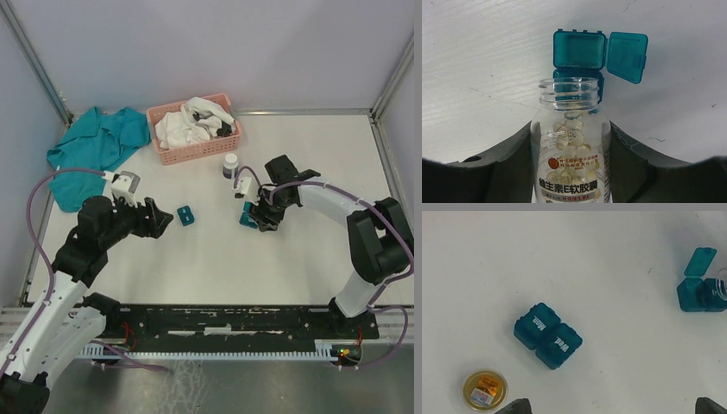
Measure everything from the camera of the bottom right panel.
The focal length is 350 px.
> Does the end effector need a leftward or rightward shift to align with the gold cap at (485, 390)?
Left
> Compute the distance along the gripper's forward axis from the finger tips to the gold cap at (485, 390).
92 millimetres
